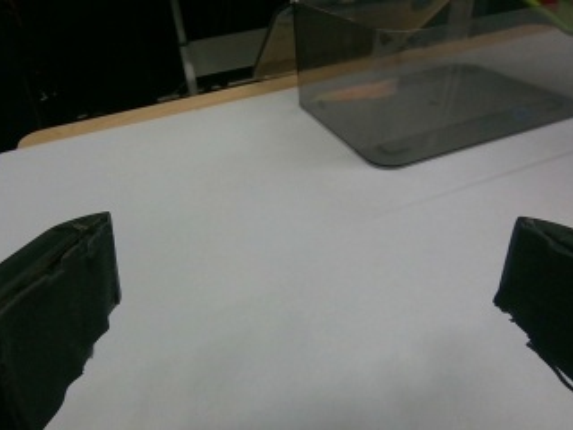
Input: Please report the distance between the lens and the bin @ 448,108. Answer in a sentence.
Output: That's 11.1 in.
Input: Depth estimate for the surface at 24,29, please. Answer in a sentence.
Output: The surface at 24,29 sits about 59.9 in away.
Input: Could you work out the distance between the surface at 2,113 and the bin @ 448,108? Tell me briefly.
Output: Best guess: 53.6 in.
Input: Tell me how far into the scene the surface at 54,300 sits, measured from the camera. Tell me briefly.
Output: Looks like 2.4 in.
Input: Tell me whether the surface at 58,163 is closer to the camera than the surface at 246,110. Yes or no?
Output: yes
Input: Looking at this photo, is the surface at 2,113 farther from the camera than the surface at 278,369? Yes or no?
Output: yes
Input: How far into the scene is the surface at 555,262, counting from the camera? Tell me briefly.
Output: Maybe 3.0 in.
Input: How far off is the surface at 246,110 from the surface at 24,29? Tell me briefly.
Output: Just about 64.5 in.
